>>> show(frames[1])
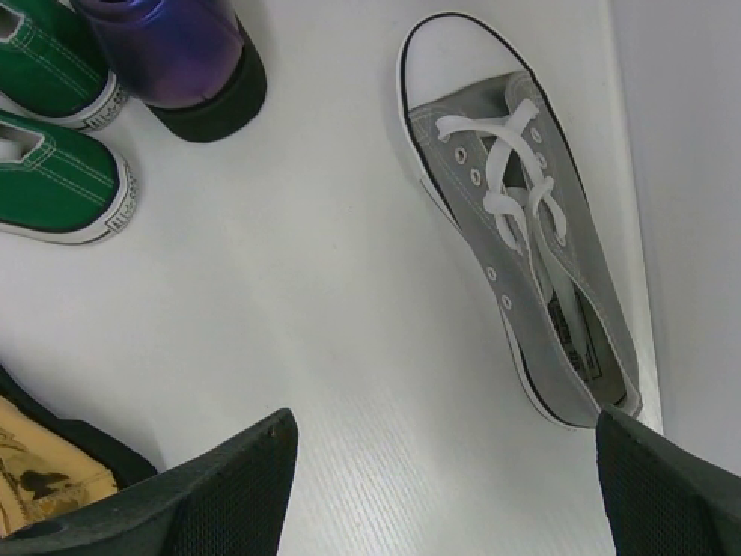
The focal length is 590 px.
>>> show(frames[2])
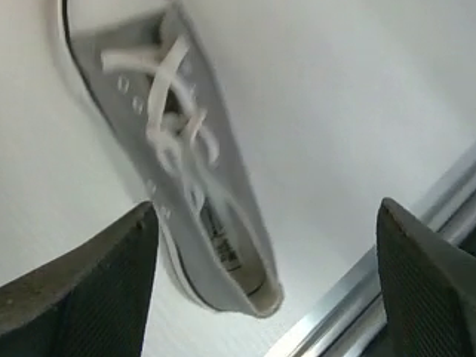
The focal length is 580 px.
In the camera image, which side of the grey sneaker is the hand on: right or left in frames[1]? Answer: Left.
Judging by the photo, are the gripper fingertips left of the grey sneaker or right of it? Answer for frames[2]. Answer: Right.
